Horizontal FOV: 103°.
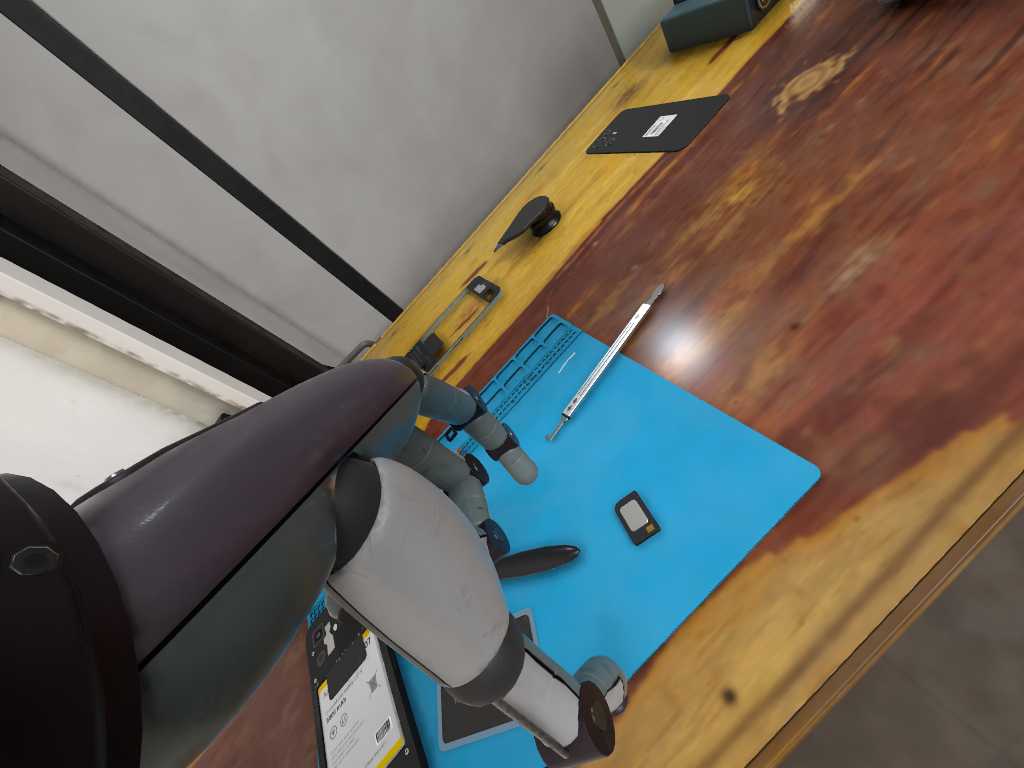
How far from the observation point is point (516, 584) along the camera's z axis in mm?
258

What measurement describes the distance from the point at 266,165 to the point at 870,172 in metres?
2.489

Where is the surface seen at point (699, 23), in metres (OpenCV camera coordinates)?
(0.217, -0.417, 0.472)

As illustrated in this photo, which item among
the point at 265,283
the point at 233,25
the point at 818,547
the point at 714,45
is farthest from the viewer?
the point at 265,283

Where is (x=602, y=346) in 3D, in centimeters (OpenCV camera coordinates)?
(7.2, -3.0, 32.3)

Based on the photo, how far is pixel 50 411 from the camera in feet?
1.643

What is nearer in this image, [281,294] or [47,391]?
[47,391]

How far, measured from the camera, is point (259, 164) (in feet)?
6.641

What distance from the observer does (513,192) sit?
605mm

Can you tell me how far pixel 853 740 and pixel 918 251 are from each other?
0.809m

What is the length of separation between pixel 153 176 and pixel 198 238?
291mm

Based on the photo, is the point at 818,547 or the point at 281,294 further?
the point at 281,294

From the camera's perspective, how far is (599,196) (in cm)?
45.1

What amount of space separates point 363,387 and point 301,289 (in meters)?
2.593

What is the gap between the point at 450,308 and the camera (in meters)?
0.520

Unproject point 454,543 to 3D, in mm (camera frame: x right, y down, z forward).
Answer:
(-12, 34, 86)

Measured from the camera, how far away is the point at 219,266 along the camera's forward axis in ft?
6.979

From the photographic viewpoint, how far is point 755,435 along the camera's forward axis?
8.63 inches

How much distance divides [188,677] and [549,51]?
3.094 metres

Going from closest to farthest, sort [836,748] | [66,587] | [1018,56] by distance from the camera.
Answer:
1. [66,587]
2. [1018,56]
3. [836,748]

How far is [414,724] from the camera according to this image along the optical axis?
0.811ft

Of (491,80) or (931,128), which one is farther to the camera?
(491,80)
